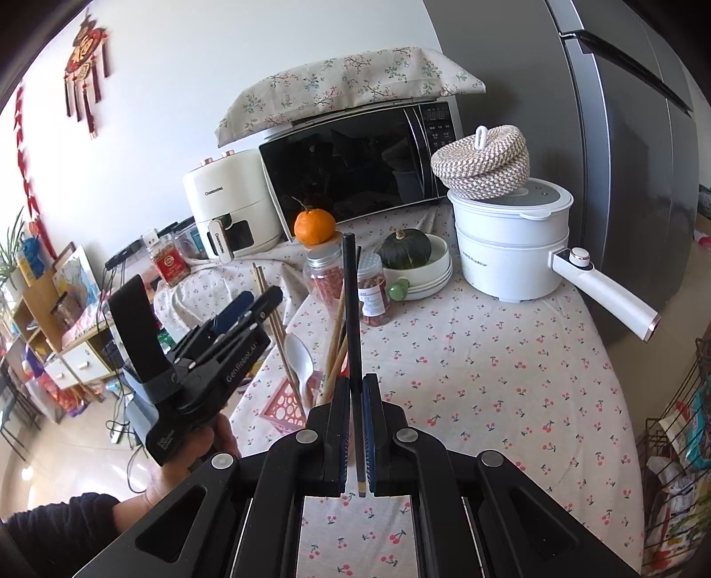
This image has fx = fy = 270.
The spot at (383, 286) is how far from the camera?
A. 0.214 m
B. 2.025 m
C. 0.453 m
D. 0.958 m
C.

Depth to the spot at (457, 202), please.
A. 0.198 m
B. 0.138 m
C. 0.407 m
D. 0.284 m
C.

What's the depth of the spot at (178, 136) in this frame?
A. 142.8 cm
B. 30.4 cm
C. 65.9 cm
C.

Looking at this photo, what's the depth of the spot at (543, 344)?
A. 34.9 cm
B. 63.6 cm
A.

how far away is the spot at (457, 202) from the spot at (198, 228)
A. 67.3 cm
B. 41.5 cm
A.

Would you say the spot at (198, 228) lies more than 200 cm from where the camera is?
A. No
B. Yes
A.

